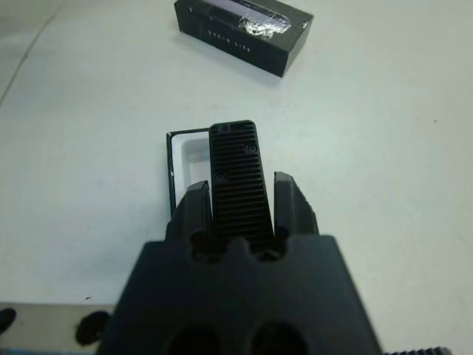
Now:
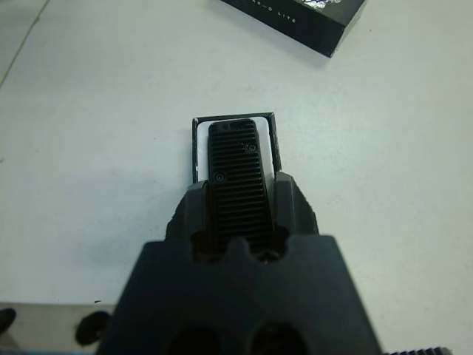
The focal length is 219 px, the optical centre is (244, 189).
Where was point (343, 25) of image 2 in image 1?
[286, 51]
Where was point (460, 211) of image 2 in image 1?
[399, 196]
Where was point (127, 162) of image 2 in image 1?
[110, 174]
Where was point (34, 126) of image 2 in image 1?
[27, 148]
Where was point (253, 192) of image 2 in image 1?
moved
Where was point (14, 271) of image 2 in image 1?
[12, 275]
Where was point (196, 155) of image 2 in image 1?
[172, 165]
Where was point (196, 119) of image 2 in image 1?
[170, 133]
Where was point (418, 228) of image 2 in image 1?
[363, 213]
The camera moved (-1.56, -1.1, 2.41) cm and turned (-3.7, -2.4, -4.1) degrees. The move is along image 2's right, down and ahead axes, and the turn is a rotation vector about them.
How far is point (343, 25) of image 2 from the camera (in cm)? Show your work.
Same point in image 1: (286, 51)
Lens distortion: small
Without the rotation = (286, 51) rotated by (3.7, 2.4, 4.1) degrees = (309, 33)
Parallax in x = 309 - 343 = -34 px
Pixels from centre = 309 - 244 = 65 px
Depth = (focal length * move right - pixels from centre * move ahead) / parallax = (219 * (-1.56) - 65 * 2.41) / (-34) = (-341.64 - 156.65) / (-34) = -498.29 / (-34) = 14.7 cm
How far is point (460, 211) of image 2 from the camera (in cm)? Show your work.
Same point in image 1: (399, 196)
Lens distortion: too large to triangulate
Depth ~ 14.2 cm
